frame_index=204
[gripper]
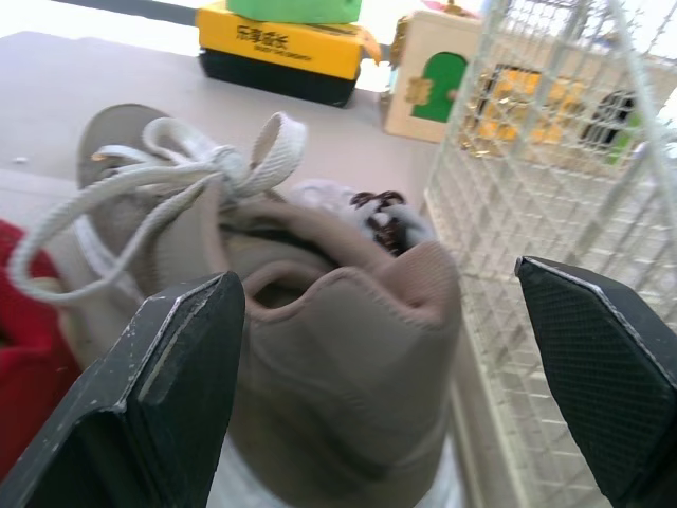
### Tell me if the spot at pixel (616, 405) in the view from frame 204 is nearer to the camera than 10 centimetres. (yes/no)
yes

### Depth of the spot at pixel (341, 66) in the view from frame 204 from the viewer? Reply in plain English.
Approximately 47.2 centimetres.

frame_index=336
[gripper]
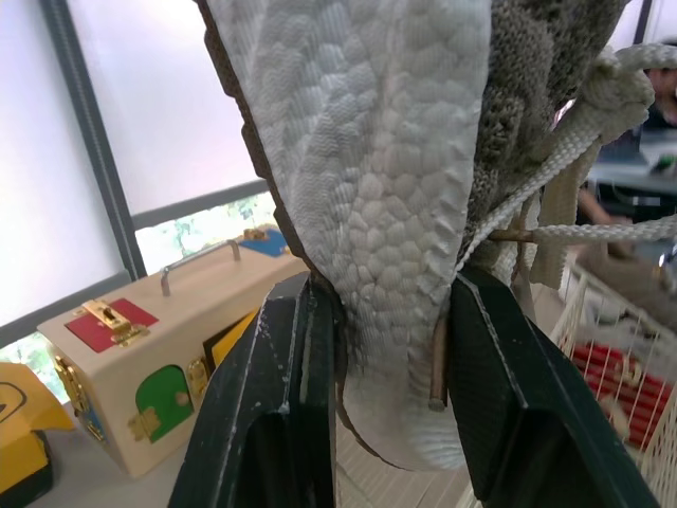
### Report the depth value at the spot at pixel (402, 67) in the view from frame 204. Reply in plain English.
It's about 43.5 centimetres away.

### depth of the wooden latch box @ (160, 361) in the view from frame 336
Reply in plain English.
The camera is 39.6 centimetres from the wooden latch box @ (160, 361) in the view from frame 336.

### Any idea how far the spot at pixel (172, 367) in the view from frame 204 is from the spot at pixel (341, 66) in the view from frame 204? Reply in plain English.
47.0 centimetres

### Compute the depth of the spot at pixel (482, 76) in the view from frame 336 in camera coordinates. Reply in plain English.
Depth: 6.0 centimetres.

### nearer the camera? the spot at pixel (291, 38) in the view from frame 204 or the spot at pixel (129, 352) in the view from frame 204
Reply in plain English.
I'd say the spot at pixel (129, 352) in the view from frame 204.

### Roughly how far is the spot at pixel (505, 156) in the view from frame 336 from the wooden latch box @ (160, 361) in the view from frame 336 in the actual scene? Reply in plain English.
40.0 centimetres

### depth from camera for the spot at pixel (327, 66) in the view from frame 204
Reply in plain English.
Around 47.5 centimetres.

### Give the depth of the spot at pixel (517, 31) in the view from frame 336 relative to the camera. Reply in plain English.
That's 6.4 centimetres.

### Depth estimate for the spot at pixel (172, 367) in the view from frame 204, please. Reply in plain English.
That's 6.2 centimetres.

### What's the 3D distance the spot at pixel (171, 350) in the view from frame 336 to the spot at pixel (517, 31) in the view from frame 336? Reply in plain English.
I'd say 41.0 centimetres.

